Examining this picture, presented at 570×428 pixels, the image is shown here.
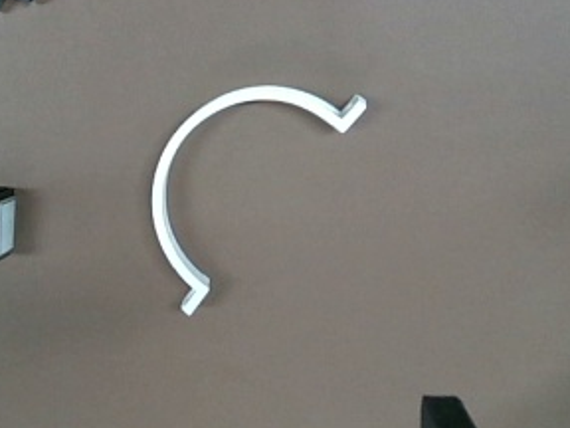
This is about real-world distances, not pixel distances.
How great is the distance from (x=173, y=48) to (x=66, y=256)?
0.568 feet

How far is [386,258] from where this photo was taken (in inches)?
22.82

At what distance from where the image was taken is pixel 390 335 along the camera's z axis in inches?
23.40

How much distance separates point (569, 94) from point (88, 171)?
352 mm

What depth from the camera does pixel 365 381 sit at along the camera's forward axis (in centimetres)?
60.2

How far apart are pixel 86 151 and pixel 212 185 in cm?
9.5

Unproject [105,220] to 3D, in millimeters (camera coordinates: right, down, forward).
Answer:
(-132, 5, 562)

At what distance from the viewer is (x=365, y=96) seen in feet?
1.803

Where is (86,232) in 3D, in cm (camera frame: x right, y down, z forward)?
(-14.7, 1.3, 56.3)

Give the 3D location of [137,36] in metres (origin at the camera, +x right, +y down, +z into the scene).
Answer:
(-0.105, -0.126, 0.531)

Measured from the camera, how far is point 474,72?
549mm

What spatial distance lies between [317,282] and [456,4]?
225 millimetres

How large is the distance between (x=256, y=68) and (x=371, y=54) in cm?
8.2

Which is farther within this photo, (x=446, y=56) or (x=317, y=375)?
(x=317, y=375)

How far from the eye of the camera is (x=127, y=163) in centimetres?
55.2

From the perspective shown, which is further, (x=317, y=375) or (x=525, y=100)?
(x=317, y=375)

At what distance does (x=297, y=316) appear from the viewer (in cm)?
58.7

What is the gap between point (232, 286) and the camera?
579mm

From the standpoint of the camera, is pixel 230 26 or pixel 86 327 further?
pixel 86 327

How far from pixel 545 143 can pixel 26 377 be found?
423 millimetres

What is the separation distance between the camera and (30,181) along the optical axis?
0.552m
